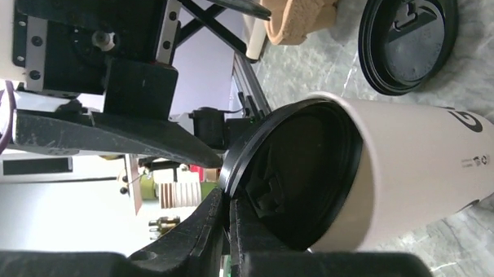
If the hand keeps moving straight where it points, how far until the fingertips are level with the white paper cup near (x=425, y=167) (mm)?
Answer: 12 millimeters
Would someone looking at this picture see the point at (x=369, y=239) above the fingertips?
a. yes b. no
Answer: b
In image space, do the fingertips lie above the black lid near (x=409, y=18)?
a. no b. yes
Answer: a
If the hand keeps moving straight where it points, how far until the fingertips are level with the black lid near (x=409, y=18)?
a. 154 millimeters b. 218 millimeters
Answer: a
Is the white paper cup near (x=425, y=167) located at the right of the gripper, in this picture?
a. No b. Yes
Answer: b
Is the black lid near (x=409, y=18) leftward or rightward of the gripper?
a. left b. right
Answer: b
